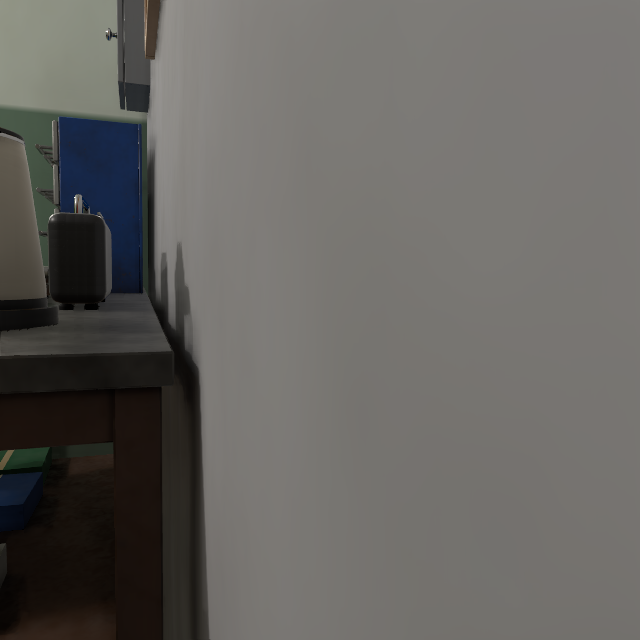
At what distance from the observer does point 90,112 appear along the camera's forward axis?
2.08m

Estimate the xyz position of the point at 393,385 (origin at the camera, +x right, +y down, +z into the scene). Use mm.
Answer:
(15, 14, 115)

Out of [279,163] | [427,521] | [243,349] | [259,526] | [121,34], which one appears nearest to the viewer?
[427,521]

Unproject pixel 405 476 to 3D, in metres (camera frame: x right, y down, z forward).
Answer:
(0.017, 0.032, 0.110)

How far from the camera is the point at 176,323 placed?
717 mm

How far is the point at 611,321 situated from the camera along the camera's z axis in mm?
62

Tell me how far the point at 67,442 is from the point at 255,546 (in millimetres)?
275

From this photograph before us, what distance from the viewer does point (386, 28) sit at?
0.12m

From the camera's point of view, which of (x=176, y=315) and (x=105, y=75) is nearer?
(x=176, y=315)

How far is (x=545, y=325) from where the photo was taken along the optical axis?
0.236ft

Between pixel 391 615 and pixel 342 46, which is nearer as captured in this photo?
pixel 391 615

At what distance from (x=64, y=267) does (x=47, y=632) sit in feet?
2.36

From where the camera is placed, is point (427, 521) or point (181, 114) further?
point (181, 114)

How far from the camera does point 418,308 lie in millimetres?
104

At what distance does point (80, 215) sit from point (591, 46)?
0.91 meters

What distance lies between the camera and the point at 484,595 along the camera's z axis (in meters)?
0.09

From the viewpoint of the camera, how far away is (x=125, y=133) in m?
1.44

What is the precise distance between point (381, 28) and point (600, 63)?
0.222 ft

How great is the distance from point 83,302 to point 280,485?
774mm

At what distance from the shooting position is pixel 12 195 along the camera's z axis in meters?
0.60

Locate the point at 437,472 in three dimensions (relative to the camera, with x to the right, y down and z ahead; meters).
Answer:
(0.021, 0.027, 0.098)

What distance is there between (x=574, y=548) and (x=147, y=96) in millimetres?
1871

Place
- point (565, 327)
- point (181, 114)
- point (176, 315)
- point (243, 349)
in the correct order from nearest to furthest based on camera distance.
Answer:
point (565, 327) → point (243, 349) → point (181, 114) → point (176, 315)
